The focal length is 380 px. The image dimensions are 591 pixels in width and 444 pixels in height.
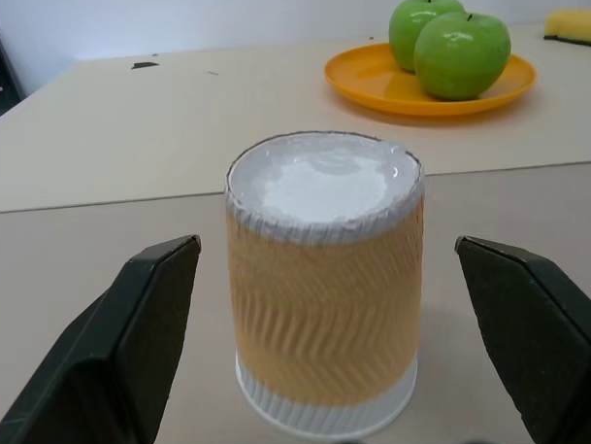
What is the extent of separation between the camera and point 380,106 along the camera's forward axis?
1.102 ft

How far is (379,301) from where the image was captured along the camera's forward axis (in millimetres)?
108

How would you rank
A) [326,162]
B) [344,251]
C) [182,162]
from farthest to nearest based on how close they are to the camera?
[182,162] > [326,162] > [344,251]

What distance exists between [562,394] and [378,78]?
40.0cm

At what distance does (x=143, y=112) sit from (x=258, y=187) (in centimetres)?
35.0

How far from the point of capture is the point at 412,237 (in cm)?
11.1

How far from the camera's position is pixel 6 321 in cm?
17.8

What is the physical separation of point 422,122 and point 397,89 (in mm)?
72

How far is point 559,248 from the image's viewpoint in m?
0.20

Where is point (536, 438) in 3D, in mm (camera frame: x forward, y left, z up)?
(70, -45, -41)

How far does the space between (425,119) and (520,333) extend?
284mm

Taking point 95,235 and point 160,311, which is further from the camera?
point 95,235

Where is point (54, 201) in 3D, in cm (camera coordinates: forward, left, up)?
(26.8, 17.0, 1.4)

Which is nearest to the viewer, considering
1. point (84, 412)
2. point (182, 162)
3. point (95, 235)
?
point (84, 412)

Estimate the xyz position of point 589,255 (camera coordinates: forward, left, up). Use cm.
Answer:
(19.2, -15.0, -1.7)

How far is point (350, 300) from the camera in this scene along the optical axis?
0.10 metres

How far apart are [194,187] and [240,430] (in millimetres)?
178

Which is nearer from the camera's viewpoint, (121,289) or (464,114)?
(121,289)

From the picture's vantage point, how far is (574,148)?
281mm

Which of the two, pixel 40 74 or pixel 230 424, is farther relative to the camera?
pixel 40 74

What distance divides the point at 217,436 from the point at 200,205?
153mm

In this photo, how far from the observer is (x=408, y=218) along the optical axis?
105 millimetres

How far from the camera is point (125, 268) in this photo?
75 millimetres
